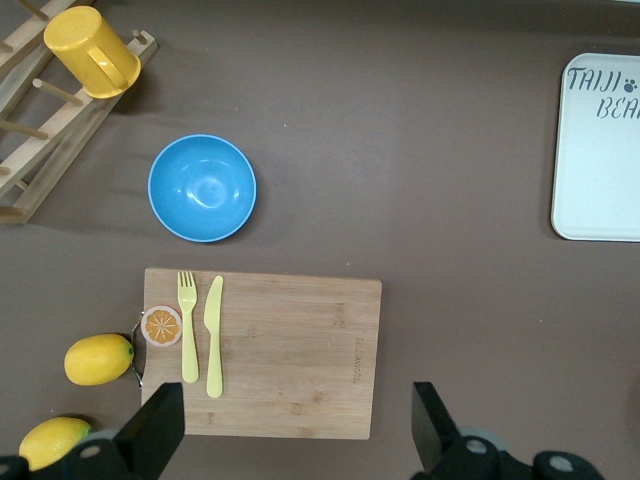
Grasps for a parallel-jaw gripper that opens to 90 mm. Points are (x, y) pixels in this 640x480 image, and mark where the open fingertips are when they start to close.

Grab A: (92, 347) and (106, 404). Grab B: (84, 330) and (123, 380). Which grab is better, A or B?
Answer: B

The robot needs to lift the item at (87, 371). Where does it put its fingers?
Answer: [[82, 330], [124, 381]]

